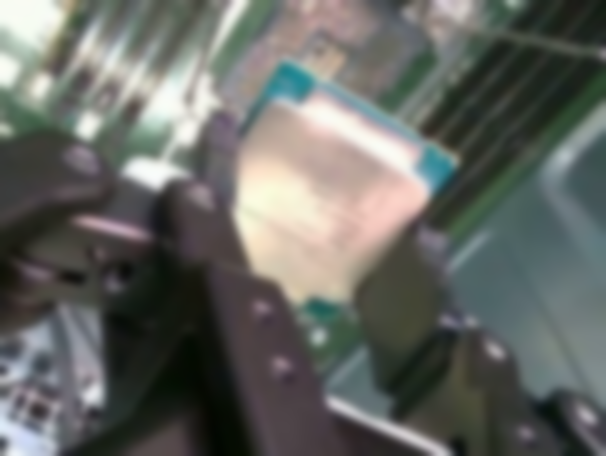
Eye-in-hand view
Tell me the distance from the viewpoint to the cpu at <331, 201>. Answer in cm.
15 cm.
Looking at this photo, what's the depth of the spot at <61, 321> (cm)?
26 cm.
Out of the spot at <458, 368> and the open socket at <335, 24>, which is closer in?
The spot at <458, 368>.
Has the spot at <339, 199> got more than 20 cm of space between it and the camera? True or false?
False.
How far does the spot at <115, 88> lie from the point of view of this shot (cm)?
24 cm.
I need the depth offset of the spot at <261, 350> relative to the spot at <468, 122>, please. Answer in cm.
-17 cm.
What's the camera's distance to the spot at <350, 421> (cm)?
9 cm.
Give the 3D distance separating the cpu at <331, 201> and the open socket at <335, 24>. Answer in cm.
11 cm.
